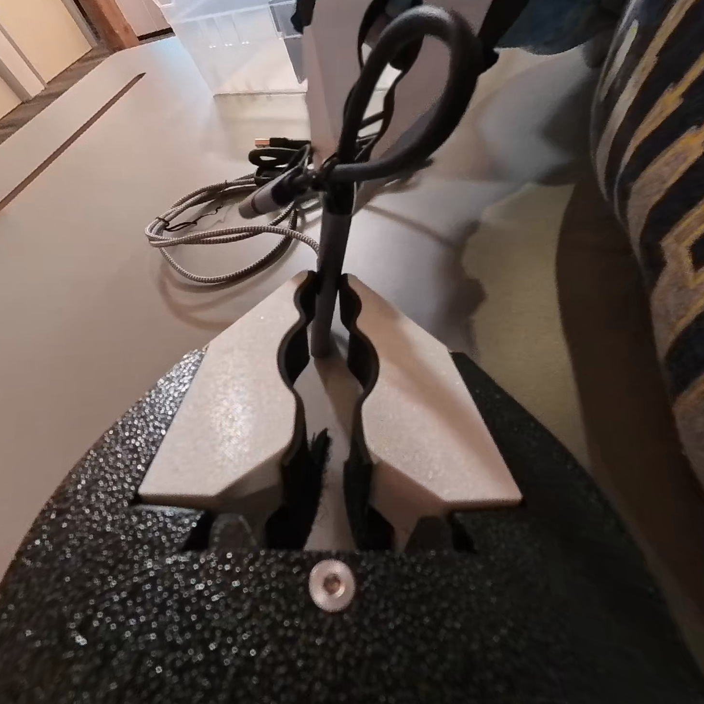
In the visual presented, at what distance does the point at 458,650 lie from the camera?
0.160 feet

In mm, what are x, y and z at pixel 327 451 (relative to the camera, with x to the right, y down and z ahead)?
(-11, 42, 171)

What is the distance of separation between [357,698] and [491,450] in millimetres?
44

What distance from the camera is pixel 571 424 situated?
0.158 m

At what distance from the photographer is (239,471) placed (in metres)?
0.068

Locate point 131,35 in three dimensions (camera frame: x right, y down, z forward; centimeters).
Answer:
(-178.5, -255.0, 277.7)

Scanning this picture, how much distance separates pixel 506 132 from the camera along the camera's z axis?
26.5cm

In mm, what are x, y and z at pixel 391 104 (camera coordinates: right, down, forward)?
(15, -96, 142)

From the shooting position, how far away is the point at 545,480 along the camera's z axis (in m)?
0.072

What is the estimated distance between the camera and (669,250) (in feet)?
0.401

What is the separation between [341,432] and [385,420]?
0.098 meters

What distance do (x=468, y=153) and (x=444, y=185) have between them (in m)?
0.036

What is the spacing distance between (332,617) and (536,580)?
2.9 centimetres

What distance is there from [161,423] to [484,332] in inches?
5.93

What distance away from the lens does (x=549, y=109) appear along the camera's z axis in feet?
0.881

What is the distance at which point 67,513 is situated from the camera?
61 mm

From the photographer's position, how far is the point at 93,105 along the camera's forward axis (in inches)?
20.10

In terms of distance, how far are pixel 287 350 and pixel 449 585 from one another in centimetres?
5.9
